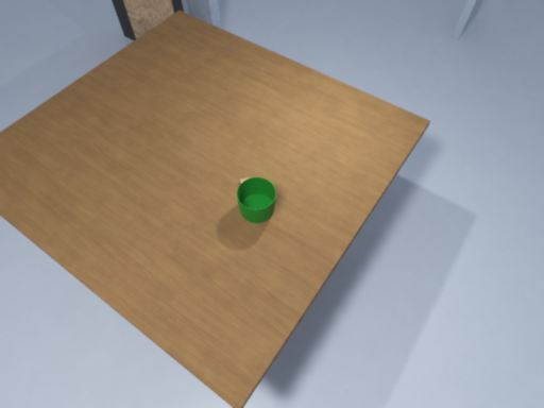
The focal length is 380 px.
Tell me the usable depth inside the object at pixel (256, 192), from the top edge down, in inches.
3.0in
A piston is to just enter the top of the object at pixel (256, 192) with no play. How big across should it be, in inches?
4.1in
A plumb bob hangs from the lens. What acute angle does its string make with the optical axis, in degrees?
33 deg
